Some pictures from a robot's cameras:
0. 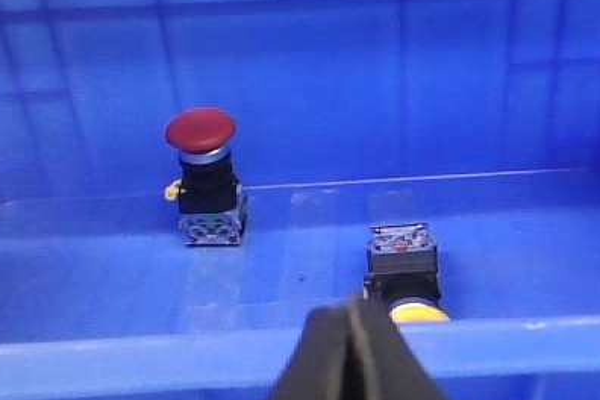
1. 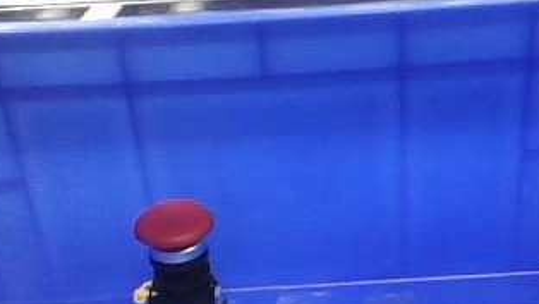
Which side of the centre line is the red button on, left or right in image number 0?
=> left
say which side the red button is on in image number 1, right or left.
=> left
